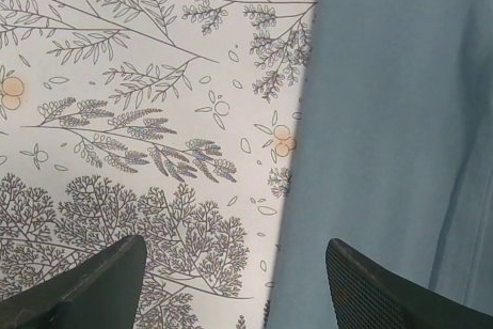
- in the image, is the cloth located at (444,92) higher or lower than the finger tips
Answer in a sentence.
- In the image, the cloth located at (444,92) appears higher than the finger tips.
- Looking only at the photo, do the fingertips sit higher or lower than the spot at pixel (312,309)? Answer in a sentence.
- The fingertips are higher in the photo.
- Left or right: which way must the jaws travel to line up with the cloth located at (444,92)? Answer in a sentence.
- To center on the cloth located at (444,92), the arm must translate right.
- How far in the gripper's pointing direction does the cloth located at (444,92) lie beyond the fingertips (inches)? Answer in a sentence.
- The forward distance from the fingertips along the tool axis to the cloth located at (444,92) is 5.3 in.
